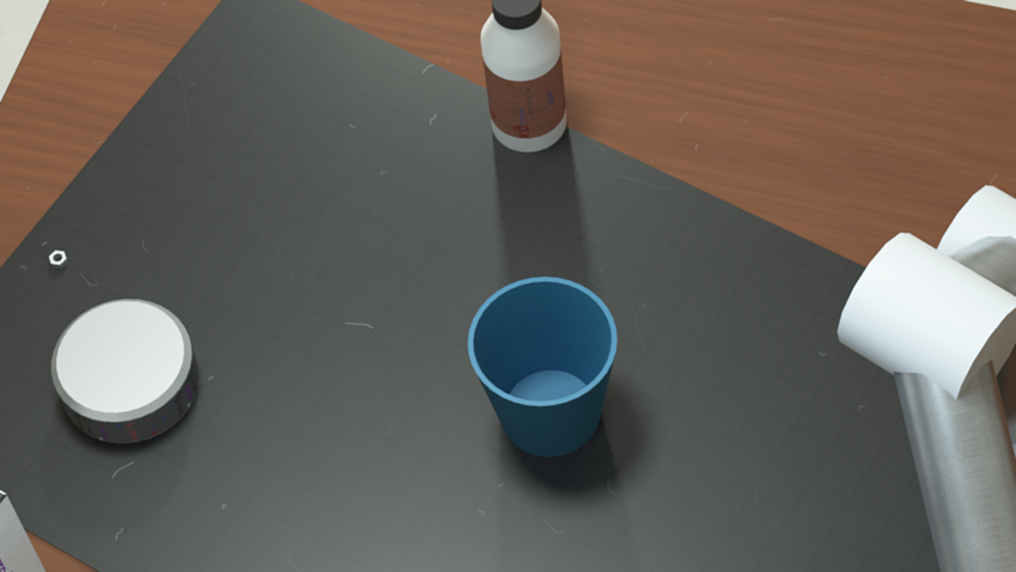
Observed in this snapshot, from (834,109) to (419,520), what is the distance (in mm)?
386

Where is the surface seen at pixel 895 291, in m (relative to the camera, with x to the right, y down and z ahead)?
(0.188, 0.003, 1.259)

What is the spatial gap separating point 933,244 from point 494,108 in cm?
28.6

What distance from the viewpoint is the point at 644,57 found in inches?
66.60

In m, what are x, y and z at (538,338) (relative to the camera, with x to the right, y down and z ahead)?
(0.018, 0.031, 1.544)

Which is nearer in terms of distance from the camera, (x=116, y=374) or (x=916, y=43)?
(x=116, y=374)

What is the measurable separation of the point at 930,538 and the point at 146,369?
471mm

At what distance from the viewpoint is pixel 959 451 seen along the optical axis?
1.253 m

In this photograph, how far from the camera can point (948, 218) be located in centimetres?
161.1

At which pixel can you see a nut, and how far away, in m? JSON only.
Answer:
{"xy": [56, 256], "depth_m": 1.637}

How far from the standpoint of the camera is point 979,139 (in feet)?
5.381

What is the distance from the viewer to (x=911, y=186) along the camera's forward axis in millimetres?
1625

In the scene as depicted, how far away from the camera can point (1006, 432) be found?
4.151ft

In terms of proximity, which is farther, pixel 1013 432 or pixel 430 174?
pixel 430 174

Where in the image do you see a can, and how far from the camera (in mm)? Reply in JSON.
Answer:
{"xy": [125, 371], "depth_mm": 1551}

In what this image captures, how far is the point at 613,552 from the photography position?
1.505 meters

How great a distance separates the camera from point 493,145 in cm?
166.1

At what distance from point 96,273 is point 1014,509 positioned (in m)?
0.638

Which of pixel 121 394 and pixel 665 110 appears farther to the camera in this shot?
pixel 665 110
